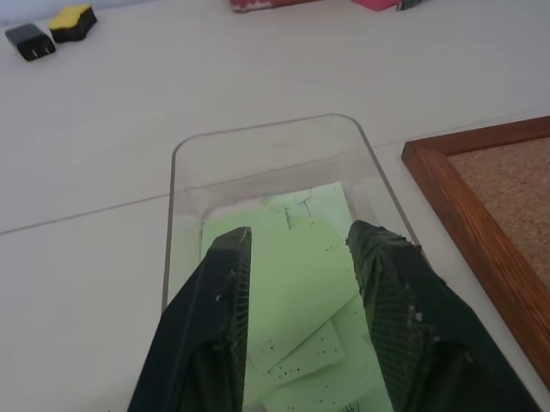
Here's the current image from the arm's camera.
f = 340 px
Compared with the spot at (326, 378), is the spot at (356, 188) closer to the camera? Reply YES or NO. NO
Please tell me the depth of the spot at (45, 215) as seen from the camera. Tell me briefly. Along the camera's viewing axis, the spot at (45, 215) is 235 mm out.
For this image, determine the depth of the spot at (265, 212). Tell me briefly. Seen from the camera, the spot at (265, 212) lies at a depth of 205 mm.
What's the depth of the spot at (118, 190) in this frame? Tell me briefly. The camera sees the spot at (118, 190) at a depth of 246 mm.
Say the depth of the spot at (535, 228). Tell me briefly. The spot at (535, 228) sits 185 mm from the camera.
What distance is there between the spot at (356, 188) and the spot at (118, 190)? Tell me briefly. Measured in 3D, the distance from the spot at (356, 188) to the spot at (118, 190) is 171 mm.
